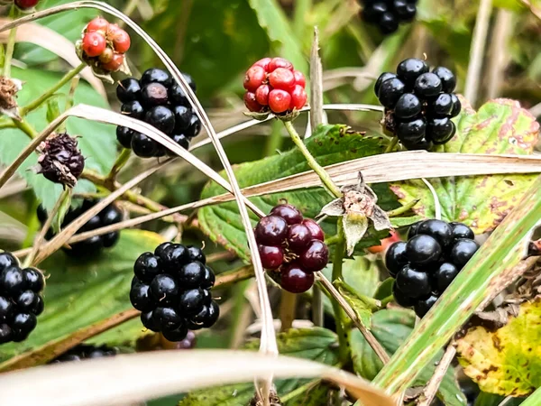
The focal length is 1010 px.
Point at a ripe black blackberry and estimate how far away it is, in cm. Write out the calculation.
Location: (174, 290)
Edges: (160, 244), (185, 337)
Size in the image = sqrt((185 - 160)^2 + (337 - 244)^2) = 96 px
Actual size ≈ 1.8 cm
Distance = focal length * actual size / size in the image = 1010 * 1.8 / 96 = 18.9 cm
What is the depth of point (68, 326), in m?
0.227
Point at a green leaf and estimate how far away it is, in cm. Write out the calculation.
Location: (278, 168)
Edges: (204, 231), (377, 139)
Size in the image = sqrt((377 - 204)^2 + (231 - 139)^2) = 196 px
Actual size ≈ 4.3 cm
Distance = focal length * actual size / size in the image = 1010 * 4.3 / 196 = 22.2 cm
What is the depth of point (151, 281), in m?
0.189
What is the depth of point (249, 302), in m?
0.278
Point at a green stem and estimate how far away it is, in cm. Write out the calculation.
Location: (335, 305)
Edges: (339, 218), (343, 363)
Size in the image = sqrt((343 - 339)^2 + (363 - 218)^2) = 145 px
Actual size ≈ 3.0 cm
Distance = focal length * actual size / size in the image = 1010 * 3.0 / 145 = 20.9 cm
